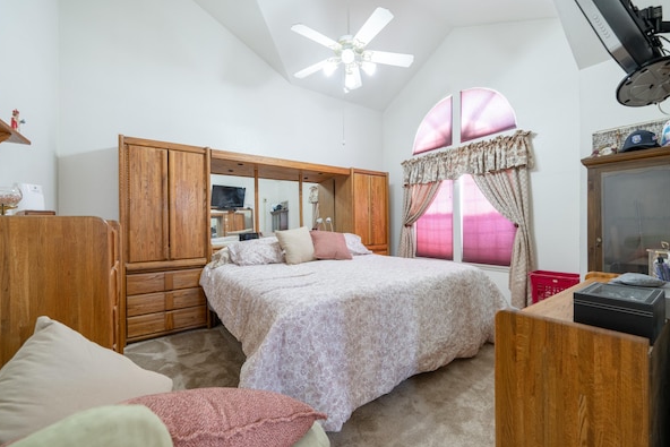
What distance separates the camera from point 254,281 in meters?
2.03

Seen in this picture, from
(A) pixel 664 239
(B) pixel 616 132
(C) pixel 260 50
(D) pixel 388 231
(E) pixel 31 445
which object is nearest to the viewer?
(E) pixel 31 445

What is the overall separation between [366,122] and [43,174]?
4.01m

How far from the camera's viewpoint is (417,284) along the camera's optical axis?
1.87 m

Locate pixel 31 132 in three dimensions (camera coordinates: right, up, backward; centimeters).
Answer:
(-225, 67, -214)

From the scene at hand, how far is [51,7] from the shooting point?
8.22 feet

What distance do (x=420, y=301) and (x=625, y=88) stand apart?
1548 millimetres

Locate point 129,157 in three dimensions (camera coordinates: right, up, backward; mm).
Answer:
(-1884, 606, -2621)

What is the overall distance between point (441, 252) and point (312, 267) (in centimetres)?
221

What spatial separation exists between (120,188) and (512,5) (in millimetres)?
4288

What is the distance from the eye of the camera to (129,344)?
258 centimetres

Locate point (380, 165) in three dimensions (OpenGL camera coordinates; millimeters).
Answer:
(834, 1036, -4915)

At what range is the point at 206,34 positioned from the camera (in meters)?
3.33

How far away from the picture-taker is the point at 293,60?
365 centimetres

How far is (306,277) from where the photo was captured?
210 centimetres

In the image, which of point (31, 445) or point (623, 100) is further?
point (623, 100)

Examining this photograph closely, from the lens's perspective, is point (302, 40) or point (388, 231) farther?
point (388, 231)

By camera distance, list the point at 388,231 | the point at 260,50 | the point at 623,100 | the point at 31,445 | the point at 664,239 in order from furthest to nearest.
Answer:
the point at 388,231
the point at 260,50
the point at 664,239
the point at 623,100
the point at 31,445

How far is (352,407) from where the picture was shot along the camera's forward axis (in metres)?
1.48

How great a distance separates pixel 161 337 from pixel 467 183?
3915mm

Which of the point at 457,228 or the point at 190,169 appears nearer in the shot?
the point at 190,169

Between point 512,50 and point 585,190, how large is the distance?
190cm

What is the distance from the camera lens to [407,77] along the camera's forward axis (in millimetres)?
4268
